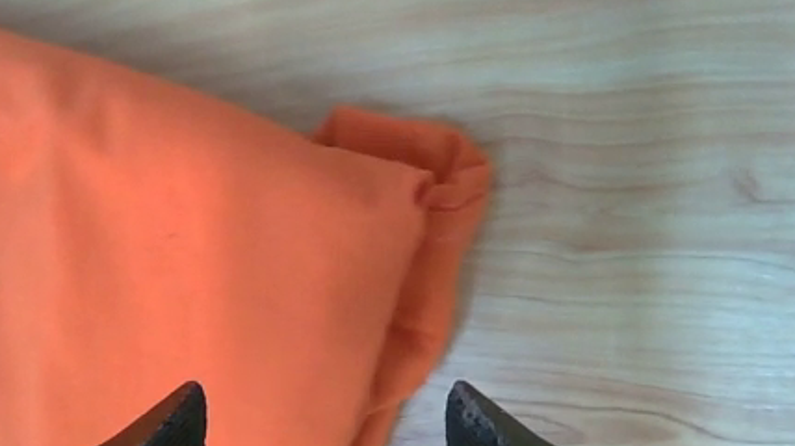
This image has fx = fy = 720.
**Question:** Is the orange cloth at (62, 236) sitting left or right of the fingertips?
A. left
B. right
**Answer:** A. left

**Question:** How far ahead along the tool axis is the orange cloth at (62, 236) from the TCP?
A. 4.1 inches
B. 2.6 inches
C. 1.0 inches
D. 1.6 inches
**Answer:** B. 2.6 inches

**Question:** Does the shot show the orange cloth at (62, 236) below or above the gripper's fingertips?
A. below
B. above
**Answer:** B. above

